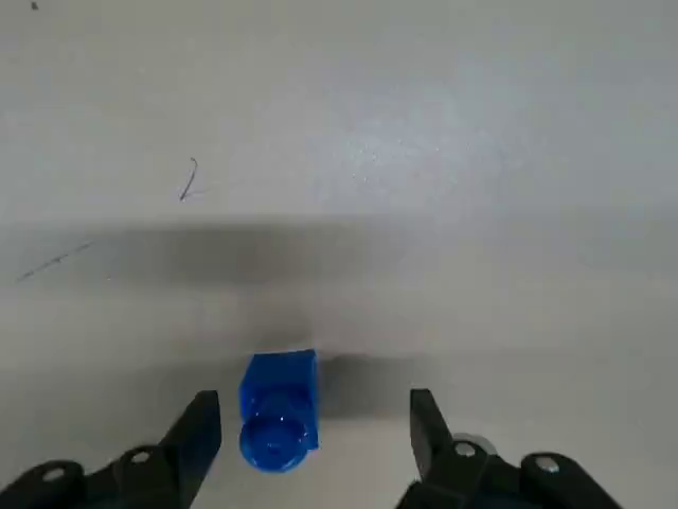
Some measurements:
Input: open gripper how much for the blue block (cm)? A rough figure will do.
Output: 3
